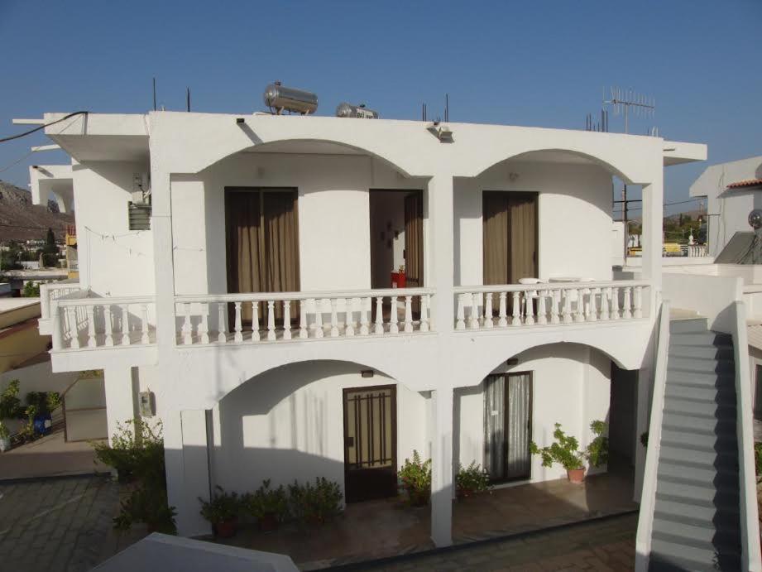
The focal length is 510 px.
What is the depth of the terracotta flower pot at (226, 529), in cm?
838.3
